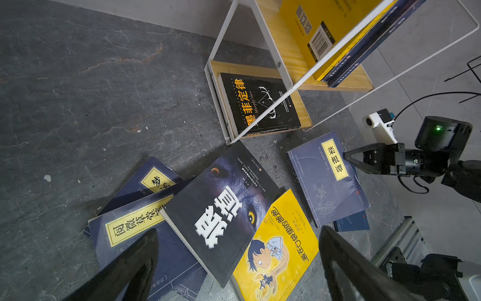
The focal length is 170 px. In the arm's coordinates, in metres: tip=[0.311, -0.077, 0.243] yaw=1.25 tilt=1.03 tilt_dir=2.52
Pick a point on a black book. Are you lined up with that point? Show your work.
Black book: pixel (214, 214)
Where the gripper would land if lowered vertically: (181, 240)
Error right in the image ~ 0.048 m
Error up in the image ~ 0.035 m
Image right, in the arm's axes = (cos(yaw), sin(yaw)) = (cos(1.25), sin(1.25)) = (0.315, 0.949)
Image up, in the arm's axes = (-sin(yaw), cos(yaw)) = (-0.949, 0.315)
Move = error right * image right + error up * image up = 0.048 * (0.315, 0.949) + 0.035 * (-0.949, 0.315) = (-0.018, 0.057) m
New position = tip + move = (0.311, -0.077) + (-0.018, 0.057) = (0.293, -0.020) m
Distance to move = sqrt((-0.018)**2 + 0.057**2) = 0.060 m
Lined up (within 0.02 m)? 0.060 >= 0.02, so no
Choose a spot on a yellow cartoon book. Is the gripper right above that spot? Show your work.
Yellow cartoon book: pixel (281, 252)
Where the gripper would land if lowered vertically: (181, 240)
Error right in the image ~ 0.201 m
Error up in the image ~ -0.022 m
Image right, in the arm's axes = (cos(yaw), sin(yaw)) = (cos(1.25), sin(1.25)) = (0.315, 0.949)
Image up, in the arm's axes = (-sin(yaw), cos(yaw)) = (-0.949, 0.315)
Move = error right * image right + error up * image up = 0.201 * (0.315, 0.949) + (-0.022) * (-0.949, 0.315) = (0.084, 0.184) m
New position = tip + move = (0.311, -0.077) + (0.084, 0.184) = (0.395, 0.107) m
Distance to move = sqrt(0.084**2 + 0.184**2) = 0.202 m
Lined up (within 0.02 m)? 0.202 >= 0.02, so no
